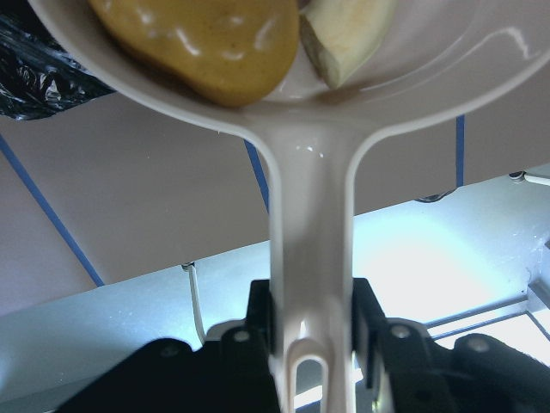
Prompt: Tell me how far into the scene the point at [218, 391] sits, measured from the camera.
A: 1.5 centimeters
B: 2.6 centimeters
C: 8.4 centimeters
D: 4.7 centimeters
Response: C: 8.4 centimeters

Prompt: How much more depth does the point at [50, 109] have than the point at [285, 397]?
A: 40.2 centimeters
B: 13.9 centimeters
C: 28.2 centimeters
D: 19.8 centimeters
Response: B: 13.9 centimeters

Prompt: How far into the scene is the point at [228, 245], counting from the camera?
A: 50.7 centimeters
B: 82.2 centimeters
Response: A: 50.7 centimeters

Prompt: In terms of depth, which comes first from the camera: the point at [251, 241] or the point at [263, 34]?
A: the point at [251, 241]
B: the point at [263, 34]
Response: B: the point at [263, 34]

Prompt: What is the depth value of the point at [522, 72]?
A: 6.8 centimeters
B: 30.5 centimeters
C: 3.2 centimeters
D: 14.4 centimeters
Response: D: 14.4 centimeters

